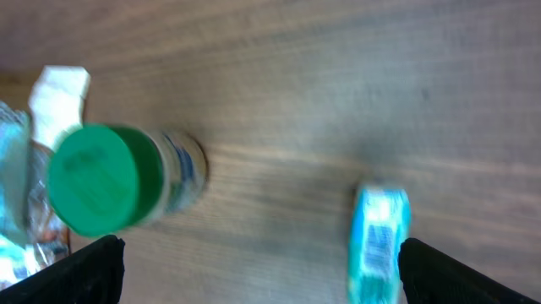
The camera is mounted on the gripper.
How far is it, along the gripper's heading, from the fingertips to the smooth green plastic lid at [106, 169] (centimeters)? 6.2 centimeters forward.
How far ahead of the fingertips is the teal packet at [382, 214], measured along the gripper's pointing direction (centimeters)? About 4.7 centimeters.
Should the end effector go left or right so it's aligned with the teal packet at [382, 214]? Right, as far as I can tell.
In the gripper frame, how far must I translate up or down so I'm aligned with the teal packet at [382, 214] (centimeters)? It's 2.0 centimeters down in the gripper's frame.
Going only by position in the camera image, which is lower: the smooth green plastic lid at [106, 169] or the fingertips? In the camera image, the fingertips appear lower than the smooth green plastic lid at [106, 169].
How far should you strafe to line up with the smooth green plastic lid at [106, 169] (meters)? 0.091 meters left, approximately.
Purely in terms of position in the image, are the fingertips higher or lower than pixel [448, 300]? The fingertips are higher in the image.
